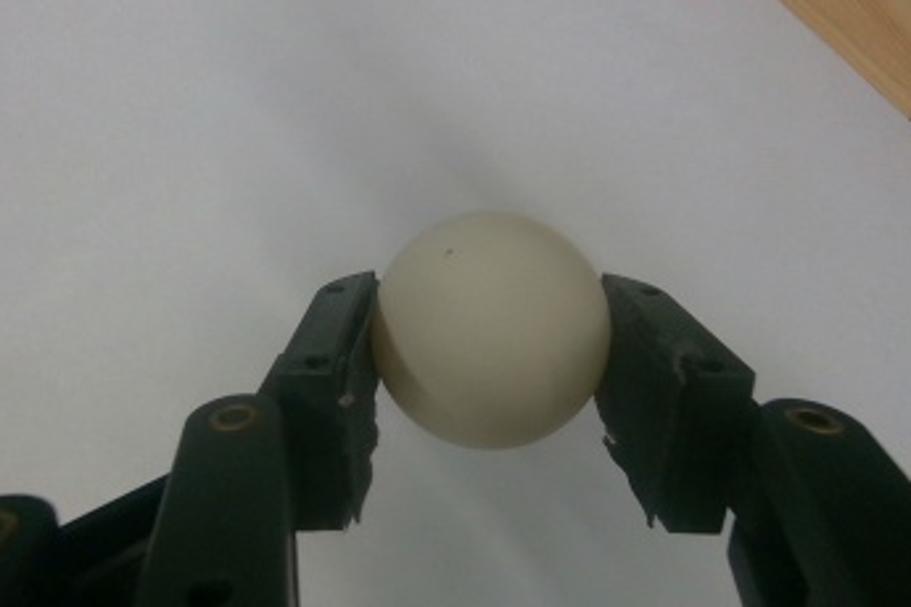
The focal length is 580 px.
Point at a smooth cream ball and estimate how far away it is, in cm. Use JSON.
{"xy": [481, 399], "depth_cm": 8.3}
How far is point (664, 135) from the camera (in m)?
0.233
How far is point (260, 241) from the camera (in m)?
0.205
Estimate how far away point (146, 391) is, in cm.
18.8
